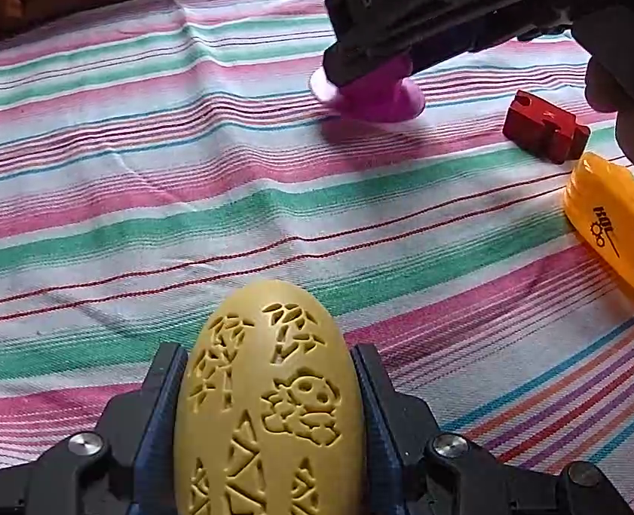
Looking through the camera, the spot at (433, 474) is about 0.075 meters away.
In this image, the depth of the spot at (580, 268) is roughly 0.160 meters.
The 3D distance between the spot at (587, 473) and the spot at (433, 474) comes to 0.031 meters.
